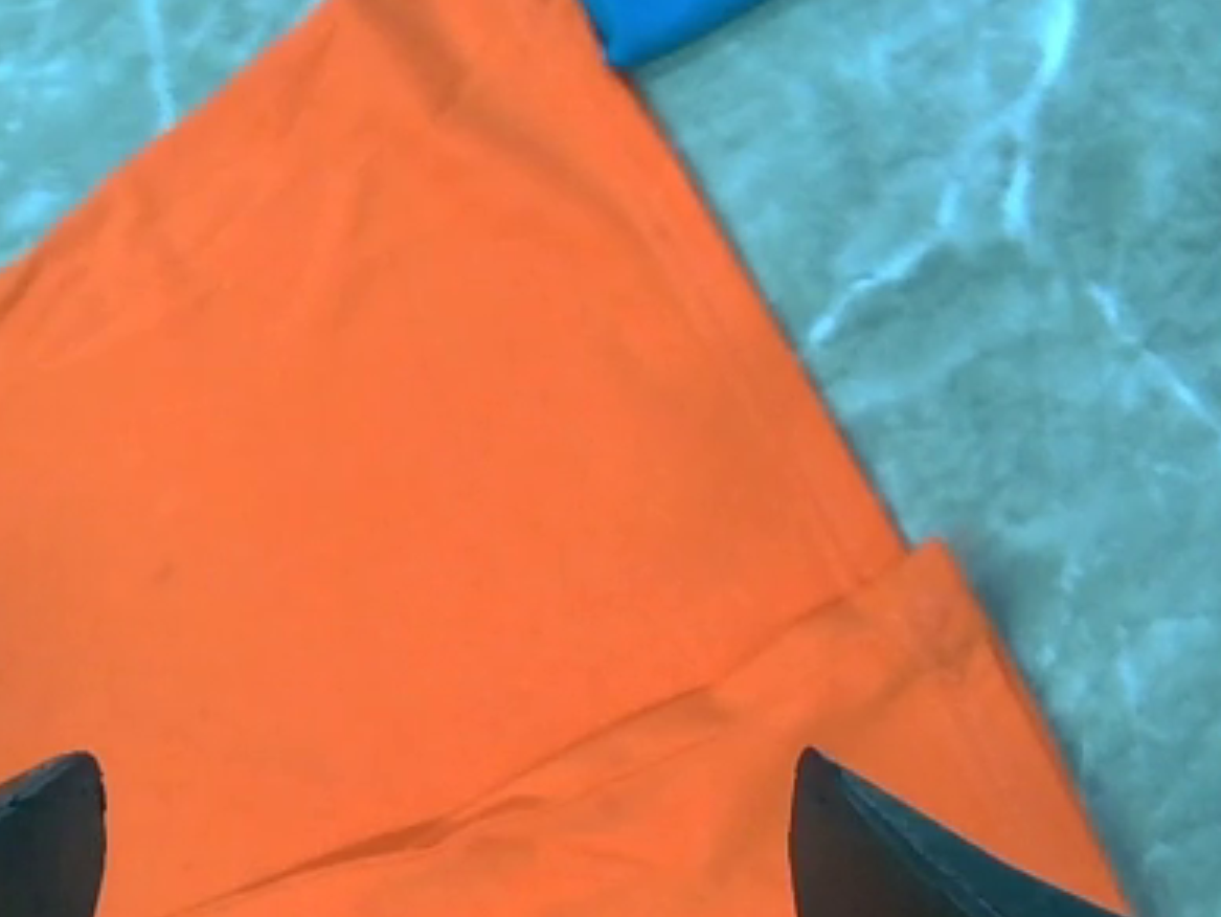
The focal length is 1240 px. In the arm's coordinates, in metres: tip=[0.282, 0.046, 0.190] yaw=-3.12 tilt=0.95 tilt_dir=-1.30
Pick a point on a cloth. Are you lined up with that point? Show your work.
Cloth: at (384, 485)
Where the gripper would land if lowered vertically: (696, 733)
Error right in the picture ~ -0.089 m
Error up in the picture ~ 0.069 m
Picture right, in the arm's axes = (cos(yaw), sin(yaw)) = (cos(-3.12), sin(-3.12)) = (-1.000, -0.022)
Picture up, in the arm's axes = (-sin(yaw), cos(yaw)) = (0.022, -1.000)
Move = error right * picture right + error up * picture up = -0.089 * (-1.000, -0.022) + 0.069 * (0.022, -1.000) = (0.091, -0.067) m
New position = tip + move = (0.282, 0.046) + (0.091, -0.067) = (0.373, -0.021) m
Distance to move = sqrt(0.091**2 + (-0.067)**2) = 0.113 m
Lined up (within 0.02 m)? 0.113 >= 0.02, so no
